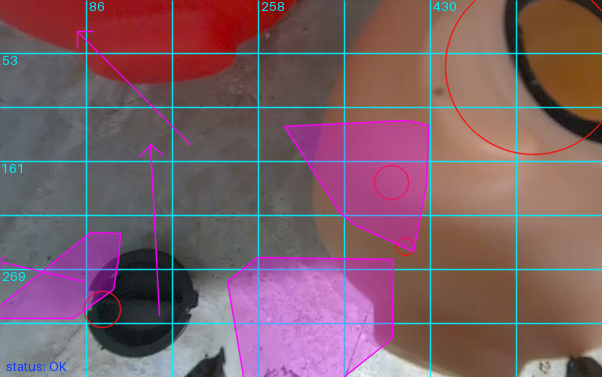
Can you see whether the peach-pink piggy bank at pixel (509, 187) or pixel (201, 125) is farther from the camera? pixel (201, 125)
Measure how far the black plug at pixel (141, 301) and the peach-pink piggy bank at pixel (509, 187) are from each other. around 142 mm
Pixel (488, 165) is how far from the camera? around 66 mm
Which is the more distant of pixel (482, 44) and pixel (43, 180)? pixel (43, 180)
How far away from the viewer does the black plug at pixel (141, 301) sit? around 167 mm
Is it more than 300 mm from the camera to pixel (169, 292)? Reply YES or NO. NO
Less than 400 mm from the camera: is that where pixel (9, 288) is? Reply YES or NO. YES
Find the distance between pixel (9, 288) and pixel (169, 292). around 56 mm
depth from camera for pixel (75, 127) around 173 mm
